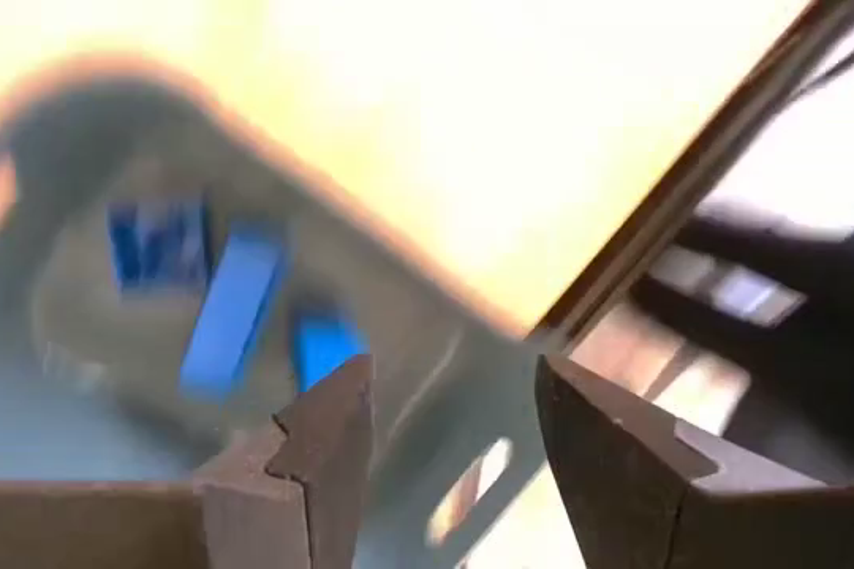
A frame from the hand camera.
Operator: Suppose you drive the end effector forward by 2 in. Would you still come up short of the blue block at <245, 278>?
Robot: Yes
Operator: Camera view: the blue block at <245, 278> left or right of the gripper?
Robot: Easy: left.
